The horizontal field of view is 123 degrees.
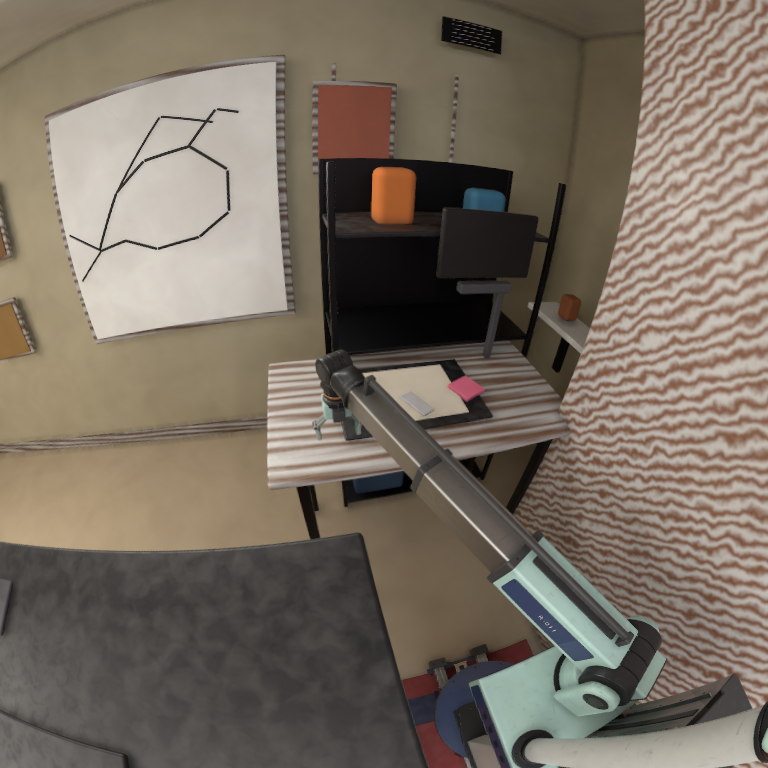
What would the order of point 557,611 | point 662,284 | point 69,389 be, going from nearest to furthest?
point 557,611 < point 662,284 < point 69,389

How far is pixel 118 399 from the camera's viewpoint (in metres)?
1.96

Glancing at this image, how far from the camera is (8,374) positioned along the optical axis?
5.078 feet

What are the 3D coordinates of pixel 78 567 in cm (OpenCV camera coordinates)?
(-64.0, 38.5, 48.3)

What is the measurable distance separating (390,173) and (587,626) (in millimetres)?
1321

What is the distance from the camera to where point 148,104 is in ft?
3.28

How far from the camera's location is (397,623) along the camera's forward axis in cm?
140.8

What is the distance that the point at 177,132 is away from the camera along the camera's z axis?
1.14m

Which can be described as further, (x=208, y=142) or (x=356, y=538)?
(x=208, y=142)

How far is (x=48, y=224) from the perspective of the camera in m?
1.19

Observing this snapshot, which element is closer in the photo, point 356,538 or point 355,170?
point 356,538

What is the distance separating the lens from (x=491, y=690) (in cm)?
48.4

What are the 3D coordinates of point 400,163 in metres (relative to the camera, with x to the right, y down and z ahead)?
(0.067, -0.900, 1.267)

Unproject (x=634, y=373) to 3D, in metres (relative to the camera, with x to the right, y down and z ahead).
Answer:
(0.695, -0.029, 0.823)

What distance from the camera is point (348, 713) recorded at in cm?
37.3

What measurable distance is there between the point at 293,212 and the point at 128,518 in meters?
2.02

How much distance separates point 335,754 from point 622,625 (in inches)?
19.85

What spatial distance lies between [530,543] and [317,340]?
5.907 ft

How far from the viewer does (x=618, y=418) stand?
89.9 centimetres

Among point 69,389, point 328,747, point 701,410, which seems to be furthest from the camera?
point 69,389

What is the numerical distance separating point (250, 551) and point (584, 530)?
1.09 metres

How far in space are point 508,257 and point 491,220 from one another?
164mm

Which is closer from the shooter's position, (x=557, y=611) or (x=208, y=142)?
(x=557, y=611)
